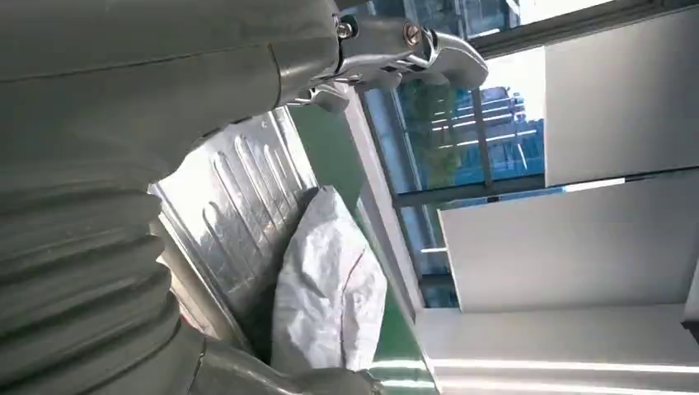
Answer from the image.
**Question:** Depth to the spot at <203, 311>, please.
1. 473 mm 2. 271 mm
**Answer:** 2

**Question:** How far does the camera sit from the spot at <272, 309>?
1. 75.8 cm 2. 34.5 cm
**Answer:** 2

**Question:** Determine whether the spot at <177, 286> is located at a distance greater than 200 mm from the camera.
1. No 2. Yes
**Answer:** 2

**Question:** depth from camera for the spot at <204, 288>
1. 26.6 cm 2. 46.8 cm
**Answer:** 1

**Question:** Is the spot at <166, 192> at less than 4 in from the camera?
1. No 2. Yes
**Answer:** 1

